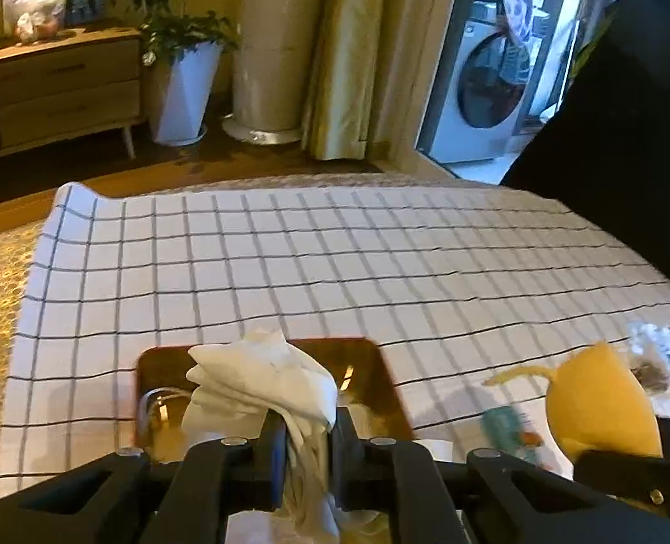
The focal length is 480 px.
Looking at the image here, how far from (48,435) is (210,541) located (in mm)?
325

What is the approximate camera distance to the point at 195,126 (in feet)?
5.626

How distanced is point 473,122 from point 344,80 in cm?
70.6

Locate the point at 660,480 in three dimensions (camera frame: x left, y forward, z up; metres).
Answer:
(-0.126, 0.137, -0.076)

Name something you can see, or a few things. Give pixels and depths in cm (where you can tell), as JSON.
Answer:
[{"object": "crumpled white cloth", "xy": [264, 381]}, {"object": "checked desk", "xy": [376, 263], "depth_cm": 54.2}, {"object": "brown tray", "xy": [376, 384], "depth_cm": 36.0}]

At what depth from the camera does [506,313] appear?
51.5cm

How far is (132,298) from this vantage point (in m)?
0.432

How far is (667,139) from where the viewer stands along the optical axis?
2.337 feet

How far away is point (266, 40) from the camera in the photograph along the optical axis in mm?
1583

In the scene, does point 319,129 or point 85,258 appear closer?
point 85,258

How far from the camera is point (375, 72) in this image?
165.8 centimetres

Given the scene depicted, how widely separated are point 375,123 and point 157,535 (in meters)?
1.832

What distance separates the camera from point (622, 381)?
168mm

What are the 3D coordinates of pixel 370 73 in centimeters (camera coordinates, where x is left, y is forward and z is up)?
(-13.7, 163.0, 72.4)

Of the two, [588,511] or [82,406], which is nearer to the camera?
[588,511]

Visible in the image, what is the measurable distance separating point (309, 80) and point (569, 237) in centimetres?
131.5

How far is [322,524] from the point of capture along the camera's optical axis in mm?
124

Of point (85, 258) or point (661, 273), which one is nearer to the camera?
point (85, 258)
